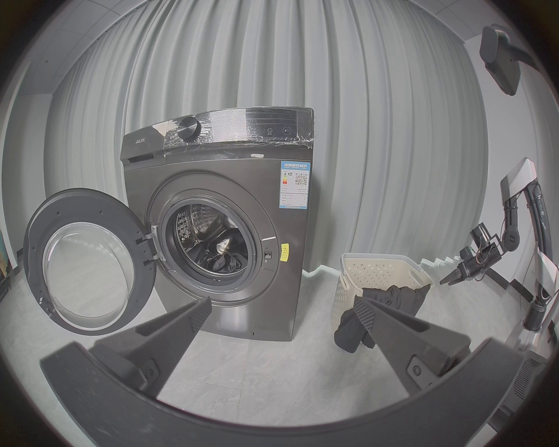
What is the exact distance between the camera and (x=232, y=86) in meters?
0.69

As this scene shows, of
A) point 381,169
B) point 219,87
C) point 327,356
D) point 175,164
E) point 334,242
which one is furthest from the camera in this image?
point 334,242

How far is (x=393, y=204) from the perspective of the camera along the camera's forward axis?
2.985 feet

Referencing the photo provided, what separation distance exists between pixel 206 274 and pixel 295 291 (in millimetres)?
334

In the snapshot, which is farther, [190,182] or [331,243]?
[331,243]

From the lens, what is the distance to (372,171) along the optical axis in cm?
85.8

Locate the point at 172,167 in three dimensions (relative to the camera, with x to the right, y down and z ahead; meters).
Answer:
(-0.283, -0.147, 0.339)

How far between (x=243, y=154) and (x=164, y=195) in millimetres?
272

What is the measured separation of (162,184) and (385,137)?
3.747 ft

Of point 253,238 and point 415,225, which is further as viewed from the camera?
point 415,225

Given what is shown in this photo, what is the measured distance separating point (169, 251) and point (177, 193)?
207mm

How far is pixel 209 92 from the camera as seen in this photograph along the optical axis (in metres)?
0.70

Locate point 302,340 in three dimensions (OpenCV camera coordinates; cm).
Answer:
(10.7, 53.6, 57.9)

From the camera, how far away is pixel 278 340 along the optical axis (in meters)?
0.56

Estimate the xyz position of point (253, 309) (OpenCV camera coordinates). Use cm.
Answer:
(-8.9, 30.6, 48.7)

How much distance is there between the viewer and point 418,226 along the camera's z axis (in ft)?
3.01

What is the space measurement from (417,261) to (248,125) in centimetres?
161.8

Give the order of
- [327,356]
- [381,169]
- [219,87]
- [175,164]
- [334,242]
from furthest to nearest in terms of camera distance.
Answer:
[334,242] > [381,169] > [219,87] > [327,356] > [175,164]

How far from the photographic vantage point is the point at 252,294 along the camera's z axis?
1.531 ft

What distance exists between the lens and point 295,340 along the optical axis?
580mm

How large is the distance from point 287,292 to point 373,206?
2.696 feet

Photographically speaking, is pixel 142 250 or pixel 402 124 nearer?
pixel 142 250

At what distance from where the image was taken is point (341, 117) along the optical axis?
2.574 feet
